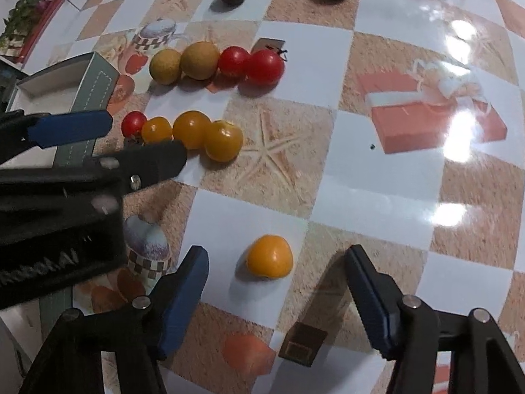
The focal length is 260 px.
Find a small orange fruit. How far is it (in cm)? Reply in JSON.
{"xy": [224, 139], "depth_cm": 13.1}
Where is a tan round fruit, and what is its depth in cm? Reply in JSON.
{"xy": [200, 57], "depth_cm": 14.2}
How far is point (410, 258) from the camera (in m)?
0.118
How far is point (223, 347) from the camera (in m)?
0.129
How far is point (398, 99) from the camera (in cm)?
13.4
